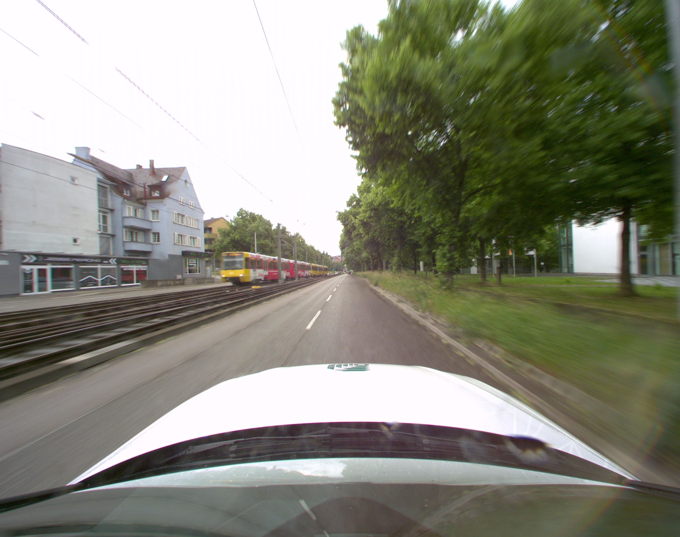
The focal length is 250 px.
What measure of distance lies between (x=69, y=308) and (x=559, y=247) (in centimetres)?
5459

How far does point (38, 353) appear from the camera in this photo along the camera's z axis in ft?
16.6

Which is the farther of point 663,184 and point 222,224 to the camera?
point 222,224

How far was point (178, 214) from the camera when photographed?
37.7 meters

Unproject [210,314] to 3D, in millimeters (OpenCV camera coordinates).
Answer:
(-4238, 1481, 8031)

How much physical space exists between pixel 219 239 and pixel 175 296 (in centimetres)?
5590

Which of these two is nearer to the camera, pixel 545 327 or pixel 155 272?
pixel 545 327

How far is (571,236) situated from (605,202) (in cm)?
3782

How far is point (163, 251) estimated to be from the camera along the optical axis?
34736mm

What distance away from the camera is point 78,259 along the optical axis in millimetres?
23147

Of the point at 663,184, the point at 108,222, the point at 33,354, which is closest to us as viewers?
the point at 33,354

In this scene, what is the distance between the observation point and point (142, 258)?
3044cm

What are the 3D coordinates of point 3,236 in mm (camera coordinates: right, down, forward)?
(-29761, -2607, 22198)

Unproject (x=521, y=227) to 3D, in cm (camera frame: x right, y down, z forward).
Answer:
(1189, -262, 1715)

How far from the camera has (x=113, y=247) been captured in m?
31.4

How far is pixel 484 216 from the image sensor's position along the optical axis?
12.6 m

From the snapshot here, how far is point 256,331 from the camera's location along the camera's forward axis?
6403 millimetres

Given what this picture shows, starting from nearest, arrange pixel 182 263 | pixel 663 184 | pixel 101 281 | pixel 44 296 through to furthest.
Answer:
pixel 663 184 → pixel 44 296 → pixel 101 281 → pixel 182 263

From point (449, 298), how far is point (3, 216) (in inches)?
1403

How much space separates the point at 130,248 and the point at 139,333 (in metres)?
33.6

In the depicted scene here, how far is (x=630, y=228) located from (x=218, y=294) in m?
21.0

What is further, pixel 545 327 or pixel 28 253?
pixel 28 253

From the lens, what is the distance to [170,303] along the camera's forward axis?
39.3 ft
